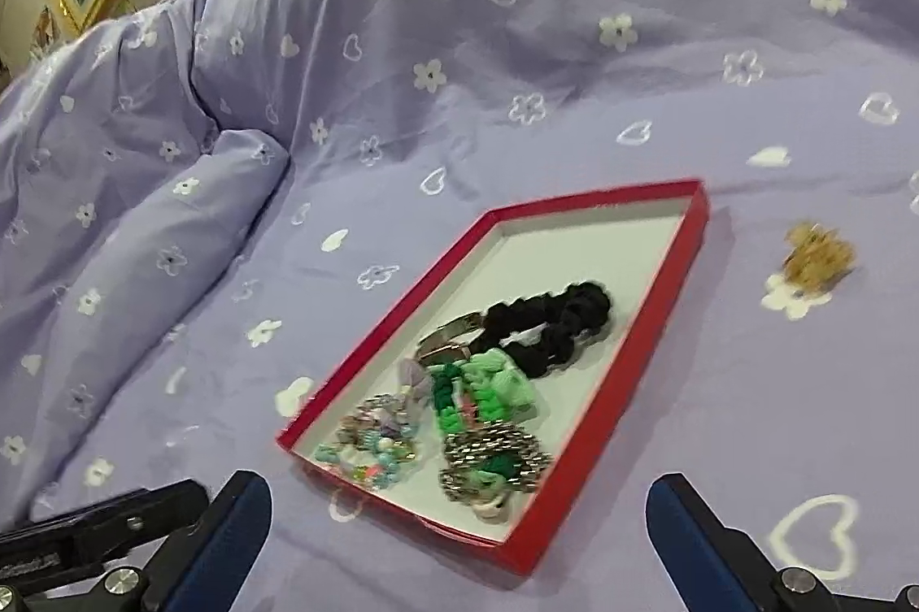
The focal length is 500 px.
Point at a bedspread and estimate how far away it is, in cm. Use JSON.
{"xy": [821, 15], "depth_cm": 32.3}
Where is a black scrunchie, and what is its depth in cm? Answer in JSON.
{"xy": [568, 316], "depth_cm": 28.6}
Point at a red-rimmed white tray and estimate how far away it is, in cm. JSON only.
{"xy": [631, 239], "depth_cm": 35.3}
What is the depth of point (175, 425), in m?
0.45
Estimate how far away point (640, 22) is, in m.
0.44
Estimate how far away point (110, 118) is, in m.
0.74
